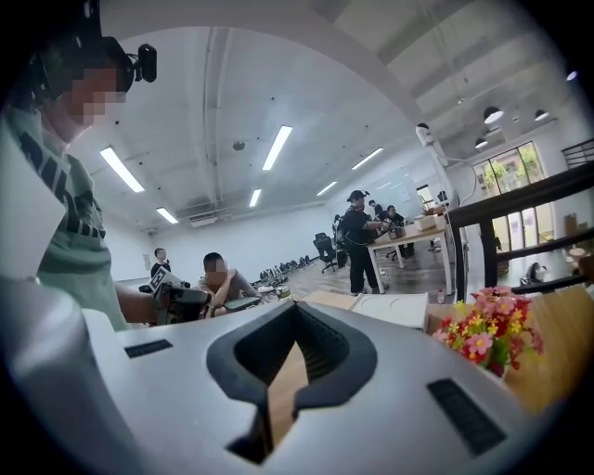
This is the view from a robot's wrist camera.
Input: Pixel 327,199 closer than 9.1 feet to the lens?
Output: no
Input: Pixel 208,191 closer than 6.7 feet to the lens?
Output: no
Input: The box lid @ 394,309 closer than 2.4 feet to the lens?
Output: yes
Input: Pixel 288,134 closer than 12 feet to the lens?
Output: yes
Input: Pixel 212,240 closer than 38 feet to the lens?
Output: yes
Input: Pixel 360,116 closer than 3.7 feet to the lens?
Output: no
